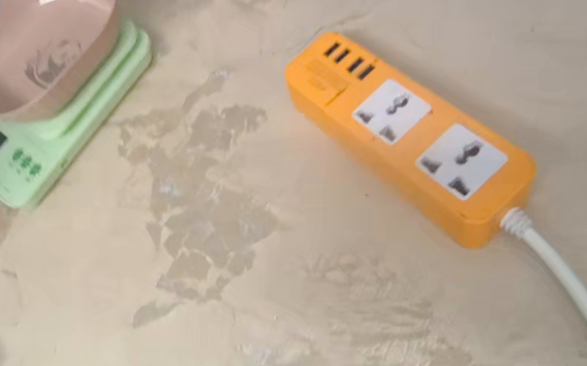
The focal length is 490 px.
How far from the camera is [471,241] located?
298 mm

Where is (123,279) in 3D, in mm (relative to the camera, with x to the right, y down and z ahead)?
(-125, 65, 340)

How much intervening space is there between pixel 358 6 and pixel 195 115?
154 millimetres

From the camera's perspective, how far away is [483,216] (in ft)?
0.920

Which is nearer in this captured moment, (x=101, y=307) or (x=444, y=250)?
(x=444, y=250)

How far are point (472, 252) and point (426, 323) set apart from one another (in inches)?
1.84

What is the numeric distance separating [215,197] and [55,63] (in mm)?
198

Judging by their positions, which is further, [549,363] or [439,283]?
[439,283]

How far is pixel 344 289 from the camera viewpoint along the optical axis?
308 millimetres

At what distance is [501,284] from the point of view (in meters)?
0.294

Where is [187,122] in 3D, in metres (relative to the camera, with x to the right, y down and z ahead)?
(-0.090, -0.046, 0.394)

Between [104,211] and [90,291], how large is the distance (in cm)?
6.1

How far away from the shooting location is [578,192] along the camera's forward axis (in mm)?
309

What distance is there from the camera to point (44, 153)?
0.385 meters

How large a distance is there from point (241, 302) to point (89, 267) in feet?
0.409

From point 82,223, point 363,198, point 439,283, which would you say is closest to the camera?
point 439,283

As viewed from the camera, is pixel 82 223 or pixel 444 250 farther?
pixel 82 223

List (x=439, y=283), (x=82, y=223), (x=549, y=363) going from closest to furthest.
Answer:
(x=549, y=363) → (x=439, y=283) → (x=82, y=223)

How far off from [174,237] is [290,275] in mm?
90

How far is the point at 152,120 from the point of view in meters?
0.403

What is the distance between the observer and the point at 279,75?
0.395 metres

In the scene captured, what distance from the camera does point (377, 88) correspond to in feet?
1.086

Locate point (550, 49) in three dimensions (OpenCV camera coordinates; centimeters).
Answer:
(16.1, -8.1, 35.7)
